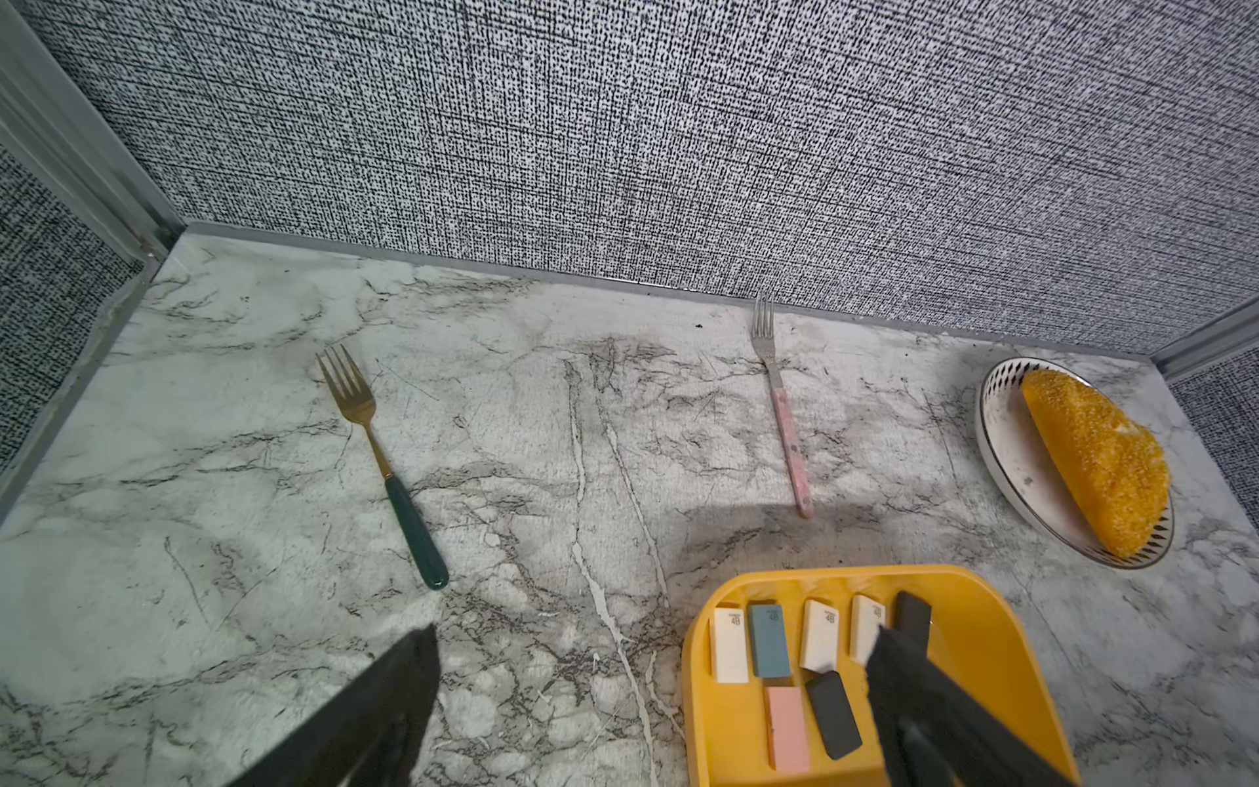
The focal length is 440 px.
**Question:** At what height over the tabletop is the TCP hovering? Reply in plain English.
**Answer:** The fingertips are 0.233 m off the tabletop.

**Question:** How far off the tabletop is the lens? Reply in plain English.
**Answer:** The lens's height over the tabletop is 0.339 m.

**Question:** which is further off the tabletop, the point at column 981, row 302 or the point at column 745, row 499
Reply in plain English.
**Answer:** Of the point at column 981, row 302 and the point at column 745, row 499, the point at column 981, row 302 is higher.

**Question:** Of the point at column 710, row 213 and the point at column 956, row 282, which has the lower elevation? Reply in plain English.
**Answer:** The one that's lower is the point at column 956, row 282.

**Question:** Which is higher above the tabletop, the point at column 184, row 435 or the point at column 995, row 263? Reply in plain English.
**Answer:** Of the point at column 184, row 435 and the point at column 995, row 263, the point at column 995, row 263 is higher.

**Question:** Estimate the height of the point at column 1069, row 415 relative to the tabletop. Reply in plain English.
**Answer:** Relative to the tabletop, the height of the point at column 1069, row 415 is 0.062 m.

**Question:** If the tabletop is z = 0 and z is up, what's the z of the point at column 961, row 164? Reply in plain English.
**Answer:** The point at column 961, row 164 is 0.149 m above the tabletop.

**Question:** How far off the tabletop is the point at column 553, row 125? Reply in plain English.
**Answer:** Measured up from the tabletop, the point at column 553, row 125 is at 0.114 m.

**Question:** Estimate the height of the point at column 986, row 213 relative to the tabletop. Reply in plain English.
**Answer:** The point at column 986, row 213 is 0.114 m above the tabletop.

